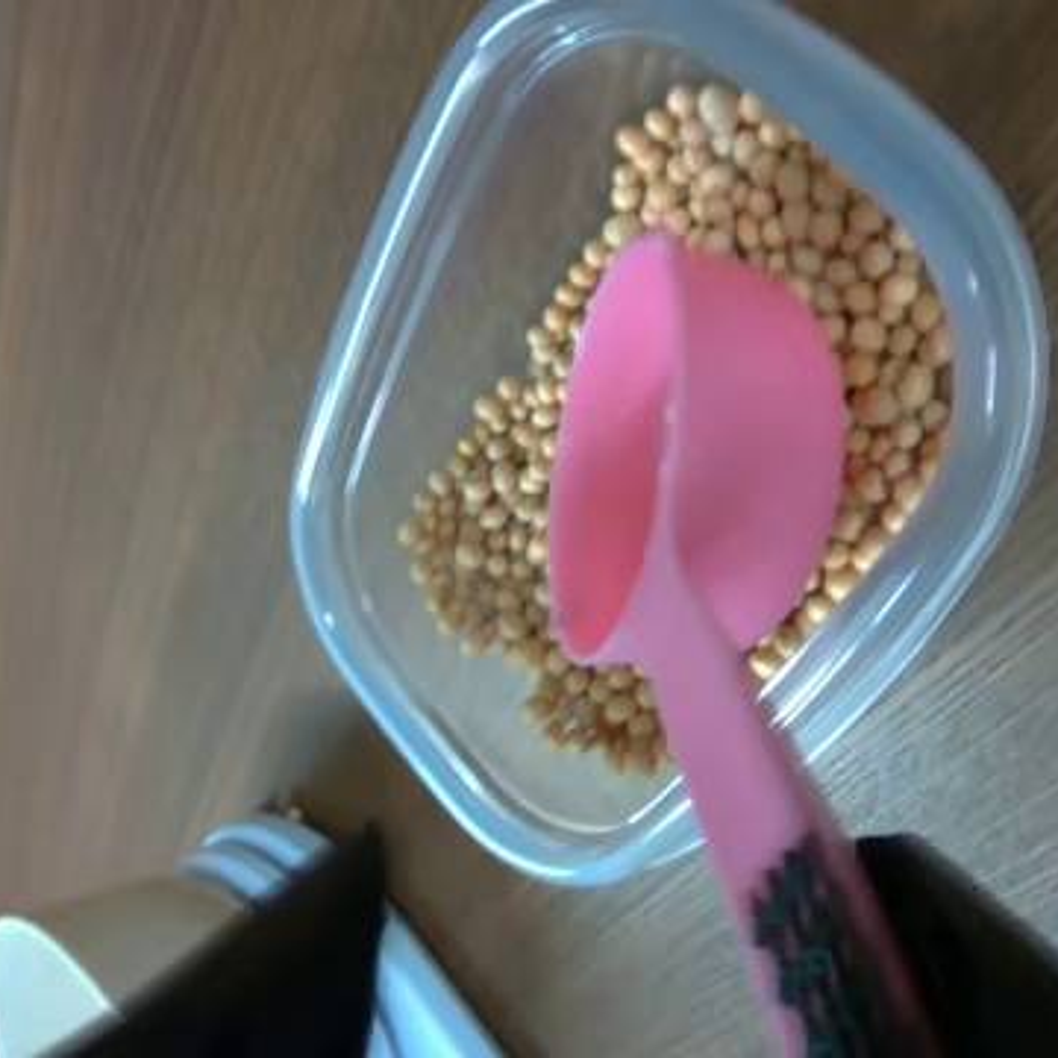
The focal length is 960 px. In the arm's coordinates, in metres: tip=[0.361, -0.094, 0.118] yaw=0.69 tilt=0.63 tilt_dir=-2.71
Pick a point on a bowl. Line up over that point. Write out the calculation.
Bowl: pixel (562, 63)
Spot straight below the gripper: (873, 666)
Offset right in the image ≈ -0.058 m
Offset up in the image ≈ 0.089 m
Image right, in the arm's axes = (cos(yaw), sin(yaw)) = (cos(0.69), sin(0.69)) = (0.771, 0.637)
Image up, in the arm's axes = (-sin(yaw), cos(yaw)) = (-0.637, 0.771)
Move = offset right · image right + offset up · image up = -0.058 · (0.771, 0.637) + 0.089 · (-0.637, 0.771) = (-0.101, 0.032) m
Target = tip + move = (0.361, -0.094) + (-0.101, 0.032) = (0.260, -0.062) m
Length of the move = √((-0.101)² + 0.032²) = 0.106 m
Already lined up (within 0.02 m)? 0.106 ≥ 0.02, so no
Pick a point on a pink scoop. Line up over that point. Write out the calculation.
Pink scoop: pixel (706, 407)
Spot straight below the gripper: (873, 666)
Offset right in the image ≈ -0.021 m
Offset up in the image ≈ 0.039 m
Image right, in the arm's axes = (cos(yaw), sin(yaw)) = (cos(0.69), sin(0.69)) = (0.771, 0.637)
Image up, in the arm's axes = (-sin(yaw), cos(yaw)) = (-0.637, 0.771)
Move = offset right · image right + offset up · image up = -0.021 · (0.771, 0.637) + 0.039 · (-0.637, 0.771) = (-0.041, 0.017) m
Target = tip + move = (0.361, -0.094) + (-0.041, 0.017) = (0.320, -0.077) m
Length of the move = √((-0.041)² + 0.017²) = 0.044 m
Already lined up (within 0.02 m)? 0.044 ≥ 0.02, so no
